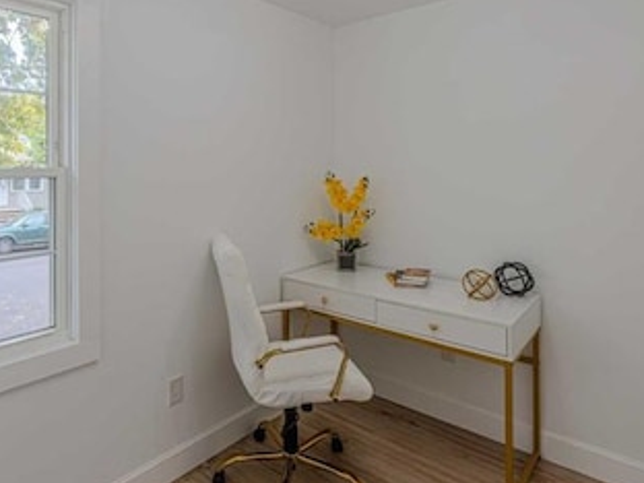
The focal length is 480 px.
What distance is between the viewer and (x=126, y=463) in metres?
2.07

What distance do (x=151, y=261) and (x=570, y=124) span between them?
6.70 feet

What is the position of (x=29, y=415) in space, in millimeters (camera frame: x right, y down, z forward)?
(-1074, 621, 1693)

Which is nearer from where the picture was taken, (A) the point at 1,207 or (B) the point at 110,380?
(A) the point at 1,207

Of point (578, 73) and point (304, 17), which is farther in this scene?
point (304, 17)

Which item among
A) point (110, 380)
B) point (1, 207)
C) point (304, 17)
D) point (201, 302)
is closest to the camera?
point (1, 207)

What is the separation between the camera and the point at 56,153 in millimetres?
1715

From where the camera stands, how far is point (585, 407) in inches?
102

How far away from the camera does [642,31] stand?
2.21 meters

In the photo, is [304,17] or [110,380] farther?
[304,17]

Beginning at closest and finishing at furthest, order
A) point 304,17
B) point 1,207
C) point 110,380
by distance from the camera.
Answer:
point 1,207 → point 110,380 → point 304,17

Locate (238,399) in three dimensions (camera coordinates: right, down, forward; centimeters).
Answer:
(-48, 79, 262)

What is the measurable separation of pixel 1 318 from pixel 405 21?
8.35ft

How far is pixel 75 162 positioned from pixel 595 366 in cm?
246

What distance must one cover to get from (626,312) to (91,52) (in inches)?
100.0

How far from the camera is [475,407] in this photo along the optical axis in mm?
2882

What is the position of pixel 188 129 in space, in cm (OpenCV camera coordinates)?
(-65, -54, 214)

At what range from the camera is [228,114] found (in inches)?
92.1

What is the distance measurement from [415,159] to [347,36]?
0.92 meters

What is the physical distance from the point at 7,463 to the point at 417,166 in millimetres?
2389

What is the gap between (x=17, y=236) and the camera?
5.40ft

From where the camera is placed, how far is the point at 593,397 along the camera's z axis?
2563mm

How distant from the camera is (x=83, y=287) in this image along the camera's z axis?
70.8 inches
